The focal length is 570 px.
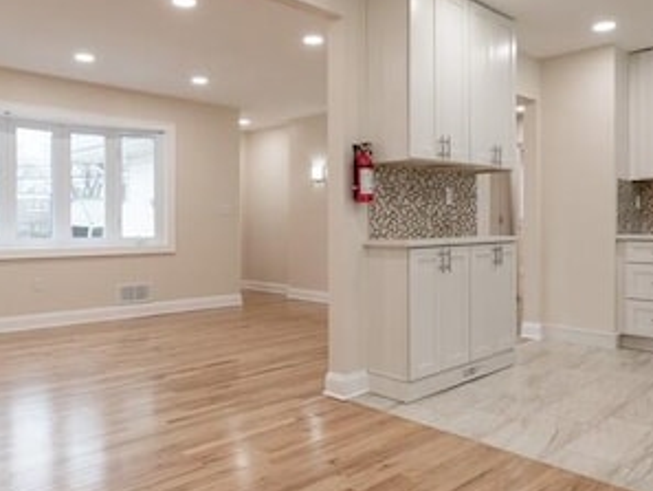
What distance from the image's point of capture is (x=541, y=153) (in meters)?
5.60

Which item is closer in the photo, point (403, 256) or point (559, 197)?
point (403, 256)

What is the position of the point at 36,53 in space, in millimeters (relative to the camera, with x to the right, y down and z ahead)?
(-2806, -1858, 5497)

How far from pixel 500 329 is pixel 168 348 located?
9.71 feet

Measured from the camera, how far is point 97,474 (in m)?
2.64

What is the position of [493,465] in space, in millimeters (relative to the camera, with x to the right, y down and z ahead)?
(803, 1051, 2727)

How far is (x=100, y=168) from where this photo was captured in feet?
23.1

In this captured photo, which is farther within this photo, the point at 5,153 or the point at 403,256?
the point at 5,153

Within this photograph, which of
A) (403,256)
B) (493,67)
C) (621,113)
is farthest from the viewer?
(621,113)

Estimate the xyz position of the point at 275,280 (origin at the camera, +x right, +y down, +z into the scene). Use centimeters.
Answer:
(-83, 57, 944)

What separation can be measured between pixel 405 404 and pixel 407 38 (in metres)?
2.33

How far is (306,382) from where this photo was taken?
13.6 feet

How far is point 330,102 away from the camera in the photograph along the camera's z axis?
383 centimetres

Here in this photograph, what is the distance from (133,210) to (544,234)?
4.98 metres

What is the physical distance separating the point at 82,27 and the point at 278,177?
4.80 m

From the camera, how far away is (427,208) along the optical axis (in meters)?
4.37

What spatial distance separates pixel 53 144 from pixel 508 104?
5.13 metres

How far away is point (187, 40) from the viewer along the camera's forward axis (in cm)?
503

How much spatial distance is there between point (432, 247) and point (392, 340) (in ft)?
2.18

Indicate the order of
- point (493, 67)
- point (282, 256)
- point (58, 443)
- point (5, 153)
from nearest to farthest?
point (58, 443) < point (493, 67) < point (5, 153) < point (282, 256)

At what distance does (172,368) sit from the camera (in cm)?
455

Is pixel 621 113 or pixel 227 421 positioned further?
pixel 621 113

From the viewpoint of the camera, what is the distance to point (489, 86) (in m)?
4.22
